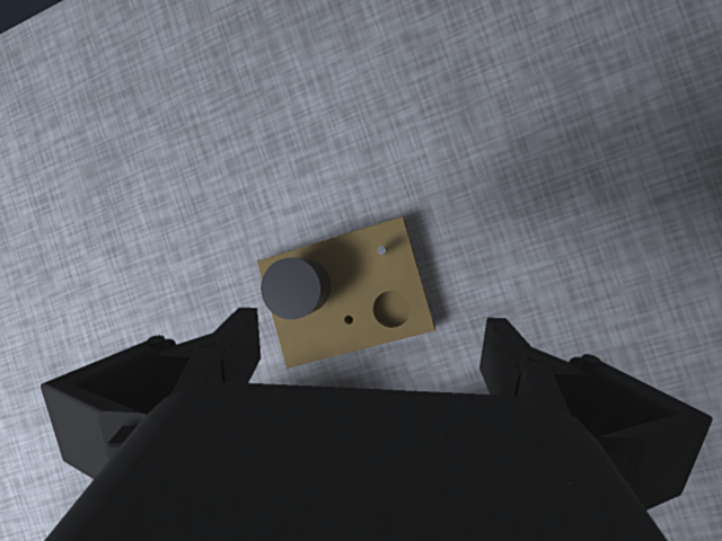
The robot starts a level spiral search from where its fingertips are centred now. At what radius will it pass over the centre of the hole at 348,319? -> 0.026 m.
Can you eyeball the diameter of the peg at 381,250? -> 0.005 m.
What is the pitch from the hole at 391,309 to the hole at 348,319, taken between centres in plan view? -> 0.026 m.
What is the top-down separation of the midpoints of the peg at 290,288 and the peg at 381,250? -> 0.053 m.
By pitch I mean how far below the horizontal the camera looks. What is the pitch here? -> 81 degrees.
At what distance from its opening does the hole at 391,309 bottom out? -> 0.008 m.
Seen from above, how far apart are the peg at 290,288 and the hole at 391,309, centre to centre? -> 0.055 m.
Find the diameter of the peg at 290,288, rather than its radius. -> 0.034 m.
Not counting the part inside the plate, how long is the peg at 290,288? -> 0.024 m.
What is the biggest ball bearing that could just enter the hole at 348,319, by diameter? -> 0.006 m.
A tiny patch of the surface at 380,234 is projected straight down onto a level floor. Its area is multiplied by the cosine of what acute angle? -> 0 degrees.
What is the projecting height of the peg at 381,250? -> 0.012 m.
